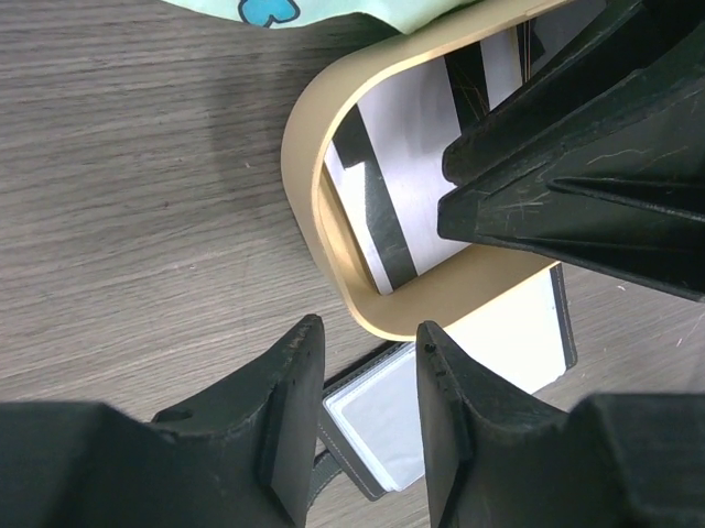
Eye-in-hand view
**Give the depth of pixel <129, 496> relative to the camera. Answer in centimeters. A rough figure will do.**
4 centimeters from the camera.

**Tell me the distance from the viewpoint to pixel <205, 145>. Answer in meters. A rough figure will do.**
About 0.16 meters.

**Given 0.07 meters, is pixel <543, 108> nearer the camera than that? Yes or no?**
no

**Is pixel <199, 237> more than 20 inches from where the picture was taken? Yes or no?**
no

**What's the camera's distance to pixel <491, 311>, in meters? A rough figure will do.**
Somewhere near 0.24 meters.

